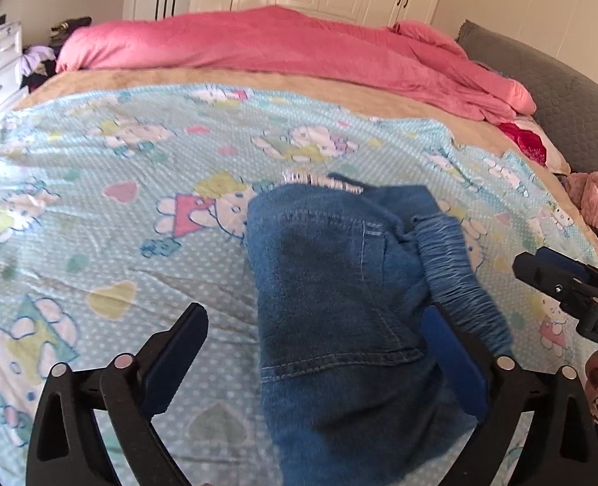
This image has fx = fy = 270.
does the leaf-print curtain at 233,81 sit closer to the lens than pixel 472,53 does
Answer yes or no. can't see any leaf-print curtain
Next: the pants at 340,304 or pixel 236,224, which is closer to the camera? pants at 340,304
